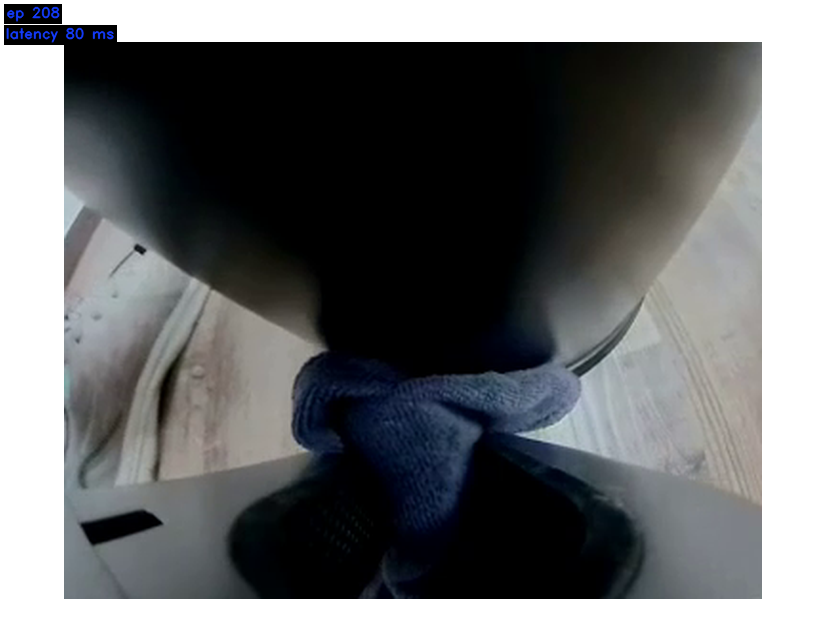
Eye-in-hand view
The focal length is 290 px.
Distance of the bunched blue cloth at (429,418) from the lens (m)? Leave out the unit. 0.078
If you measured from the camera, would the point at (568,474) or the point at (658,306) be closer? point at (568,474)
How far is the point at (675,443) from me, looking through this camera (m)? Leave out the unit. 0.100
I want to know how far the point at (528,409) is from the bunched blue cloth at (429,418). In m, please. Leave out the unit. 0.036
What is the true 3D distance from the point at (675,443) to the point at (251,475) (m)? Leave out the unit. 0.166
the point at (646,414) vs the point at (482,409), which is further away point at (646,414)
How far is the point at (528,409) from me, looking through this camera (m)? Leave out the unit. 0.091
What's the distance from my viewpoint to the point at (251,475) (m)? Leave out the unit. 0.068
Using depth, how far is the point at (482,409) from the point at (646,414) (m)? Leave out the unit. 0.093
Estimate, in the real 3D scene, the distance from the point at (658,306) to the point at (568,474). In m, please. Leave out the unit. 0.113
